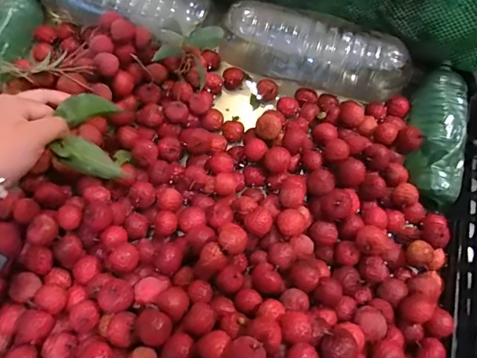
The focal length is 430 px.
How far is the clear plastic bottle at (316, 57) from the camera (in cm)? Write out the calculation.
Endpoints: (222, 24), (412, 73)
Actual span: about 29.1 cm
Span in the image = sqrt((412 - 222)^2 + (73 - 24)^2) = 196 px
Distance from the camera = focal length * actual span / span in the image = 430 * 29.1 / 196 = 63.8 cm
